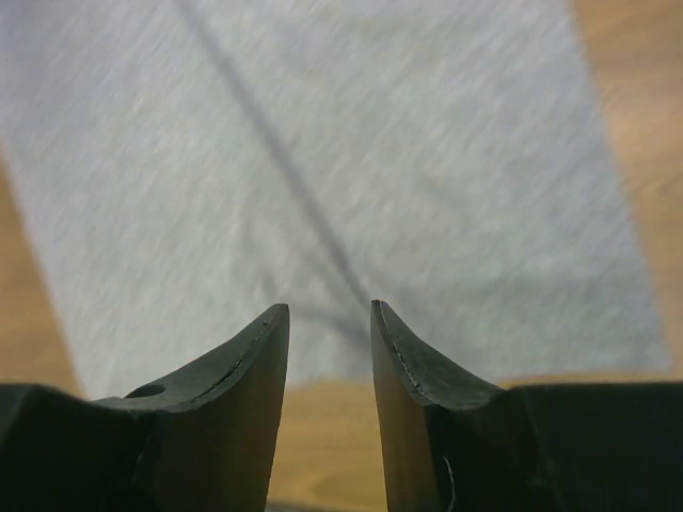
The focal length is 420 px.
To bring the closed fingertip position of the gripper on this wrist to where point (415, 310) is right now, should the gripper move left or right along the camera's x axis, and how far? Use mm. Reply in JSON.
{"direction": "right", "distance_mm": 47}

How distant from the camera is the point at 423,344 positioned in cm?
10.5

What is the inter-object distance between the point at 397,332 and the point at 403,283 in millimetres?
133

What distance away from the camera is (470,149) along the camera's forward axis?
22.3cm

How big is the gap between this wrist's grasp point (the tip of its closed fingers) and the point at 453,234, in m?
0.110

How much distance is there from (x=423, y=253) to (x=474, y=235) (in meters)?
0.029

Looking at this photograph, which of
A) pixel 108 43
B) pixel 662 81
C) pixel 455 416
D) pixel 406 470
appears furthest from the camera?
pixel 108 43

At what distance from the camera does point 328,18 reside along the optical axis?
0.240 meters

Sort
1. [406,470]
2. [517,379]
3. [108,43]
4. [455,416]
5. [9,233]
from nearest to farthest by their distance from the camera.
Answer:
[455,416], [406,470], [517,379], [108,43], [9,233]

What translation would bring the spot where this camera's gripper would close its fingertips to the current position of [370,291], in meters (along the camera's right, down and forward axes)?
(0.021, 0.000, 0.102)

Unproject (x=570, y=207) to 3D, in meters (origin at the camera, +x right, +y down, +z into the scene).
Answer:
(0.114, -0.026, 0.210)

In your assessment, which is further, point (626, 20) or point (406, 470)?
point (626, 20)

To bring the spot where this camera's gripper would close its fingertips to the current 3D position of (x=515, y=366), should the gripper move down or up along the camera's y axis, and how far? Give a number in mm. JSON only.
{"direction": "down", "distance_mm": 39}

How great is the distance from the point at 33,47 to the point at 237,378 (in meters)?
0.369

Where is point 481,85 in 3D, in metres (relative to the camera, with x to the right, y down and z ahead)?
(0.072, -0.090, 0.218)

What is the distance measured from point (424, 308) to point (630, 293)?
0.102 metres

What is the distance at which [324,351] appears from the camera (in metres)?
0.265

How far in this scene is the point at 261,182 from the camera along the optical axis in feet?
0.873

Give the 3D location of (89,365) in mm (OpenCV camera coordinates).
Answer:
(-206, 86, 339)

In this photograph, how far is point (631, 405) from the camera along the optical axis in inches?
1.29

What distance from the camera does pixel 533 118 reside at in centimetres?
21.2

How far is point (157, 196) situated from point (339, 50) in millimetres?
159

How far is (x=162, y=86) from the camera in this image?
28.3 centimetres

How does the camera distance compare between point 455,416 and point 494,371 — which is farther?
point 494,371

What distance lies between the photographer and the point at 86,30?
11.78 inches

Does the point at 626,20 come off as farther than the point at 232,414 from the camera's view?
Yes

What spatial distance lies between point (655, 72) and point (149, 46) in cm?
29.5
